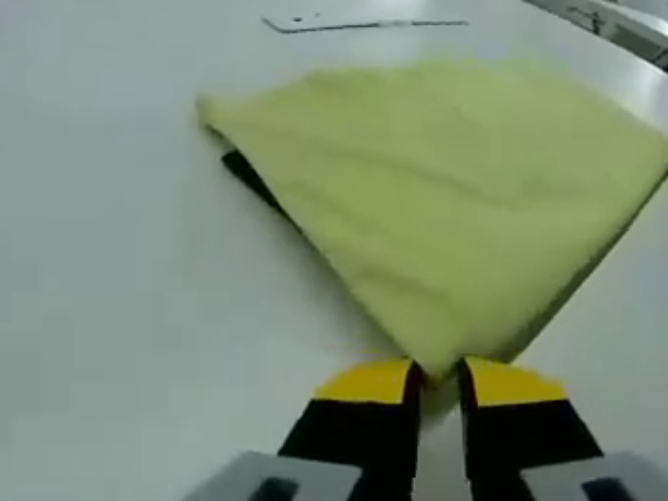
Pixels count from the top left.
1. Is point 253,74 set back farther from the camera than point 218,263? Return a boolean.
true
2. Is point 119,261 set back farther from the camera than point 383,94? Return a boolean.
false
3. Is point 612,402 set back farther from the camera than point 569,4? Return a boolean.
false
4. Based on this photo, what's the distance between point 218,263 and point 253,74? I need it in cm. Number only.
19.1
5. Checking: how far is point 667,400 from my camera right now? I need it in cm. Number only.
12.9
